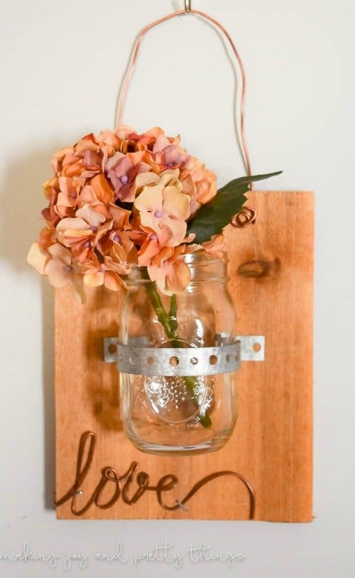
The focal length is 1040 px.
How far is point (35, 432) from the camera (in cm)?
75.7
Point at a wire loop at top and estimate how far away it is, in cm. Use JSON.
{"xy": [233, 48], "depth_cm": 74.2}
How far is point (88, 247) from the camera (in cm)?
65.4
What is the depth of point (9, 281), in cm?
75.7
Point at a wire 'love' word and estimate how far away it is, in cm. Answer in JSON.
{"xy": [133, 480], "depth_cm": 73.8}
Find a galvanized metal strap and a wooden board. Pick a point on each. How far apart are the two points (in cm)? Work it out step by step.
Galvanized metal strap: at (246, 351), depth: about 73.2 cm
Wooden board: at (260, 388), depth: about 73.4 cm
Gap in the image plane: about 2.8 cm
Depth gap = 73.4 - 73.2 = 0.2 cm
Distance = sqrt(gap in the image plane^2 + depth gap^2) = sqrt(2.8^2 + 0.2^2) = 2.8 cm
